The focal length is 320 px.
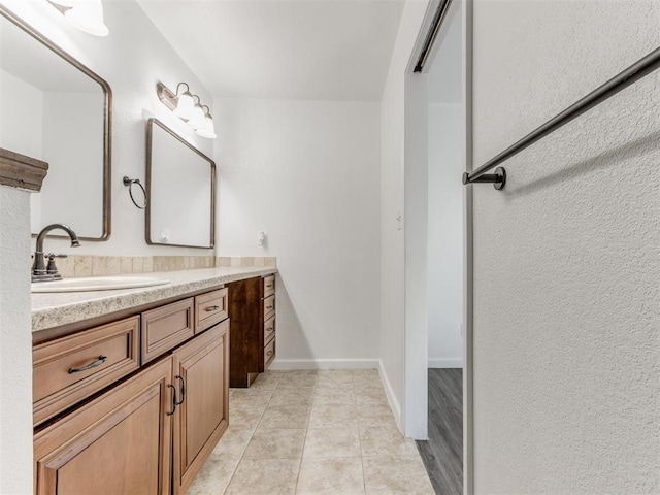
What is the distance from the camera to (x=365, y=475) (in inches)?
56.1

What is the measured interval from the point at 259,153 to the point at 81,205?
162 cm

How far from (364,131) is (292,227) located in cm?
107

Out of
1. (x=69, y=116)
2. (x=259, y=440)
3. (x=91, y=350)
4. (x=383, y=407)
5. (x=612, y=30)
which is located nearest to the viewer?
(x=612, y=30)

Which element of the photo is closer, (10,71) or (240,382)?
(10,71)

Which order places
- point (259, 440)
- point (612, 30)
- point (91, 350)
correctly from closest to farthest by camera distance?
point (612, 30) → point (91, 350) → point (259, 440)

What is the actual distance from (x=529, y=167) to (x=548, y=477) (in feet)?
1.72

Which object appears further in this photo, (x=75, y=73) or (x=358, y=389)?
(x=358, y=389)

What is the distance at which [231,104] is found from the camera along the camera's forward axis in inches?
112

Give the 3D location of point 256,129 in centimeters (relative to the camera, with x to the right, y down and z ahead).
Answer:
(-65, -105, 284)

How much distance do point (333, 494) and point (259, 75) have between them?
2.67m

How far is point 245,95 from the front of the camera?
279cm

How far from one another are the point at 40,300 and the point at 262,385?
6.47ft

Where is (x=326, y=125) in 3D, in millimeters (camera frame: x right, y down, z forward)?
(-32, -1092, 2861)

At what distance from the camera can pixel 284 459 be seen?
154 centimetres

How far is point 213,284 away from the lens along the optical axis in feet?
4.56

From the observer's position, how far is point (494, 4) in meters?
0.71

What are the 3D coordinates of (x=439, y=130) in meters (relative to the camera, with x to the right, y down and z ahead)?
(0.97, -1.04, 2.84)

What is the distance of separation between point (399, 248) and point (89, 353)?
5.09ft

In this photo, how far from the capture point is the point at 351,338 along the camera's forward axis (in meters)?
2.84

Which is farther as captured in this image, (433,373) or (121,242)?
(433,373)

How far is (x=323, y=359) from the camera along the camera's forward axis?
282cm

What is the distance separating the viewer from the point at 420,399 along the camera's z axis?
170 cm
